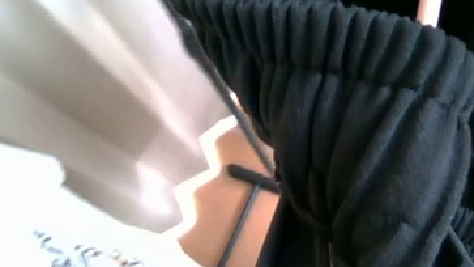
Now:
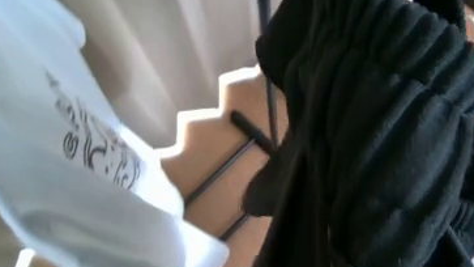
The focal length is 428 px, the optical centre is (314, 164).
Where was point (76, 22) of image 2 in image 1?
[49, 160]
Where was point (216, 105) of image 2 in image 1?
[207, 166]
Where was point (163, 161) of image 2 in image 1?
[181, 240]
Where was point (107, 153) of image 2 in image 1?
out of view
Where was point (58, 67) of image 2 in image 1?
[42, 219]
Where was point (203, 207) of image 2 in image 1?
out of view
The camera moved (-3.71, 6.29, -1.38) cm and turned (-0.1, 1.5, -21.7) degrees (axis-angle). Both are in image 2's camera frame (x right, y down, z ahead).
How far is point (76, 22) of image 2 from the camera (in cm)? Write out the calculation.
Same point in image 1: (49, 160)
Lens distortion: small
With the camera's turn undone = (49, 160) rotated by (0.1, -1.5, 21.7) degrees = (54, 58)
Parallax in y = 58 - 22 = 36 px
Pixels from centre = 58 - 164 = -106 px
Depth = (focal length · move down - pixels from centre · move ahead) / parallax = (428 · 6.29 - (-106) · (-1.38)) / 36 = (2692.12 - 146.28) / 36 = 2545.84 / 36 = 70.7 cm
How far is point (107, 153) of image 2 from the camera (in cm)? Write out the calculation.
Same point in image 1: out of view, so can't triangulate
Estimated depth ≈ 60.9 cm
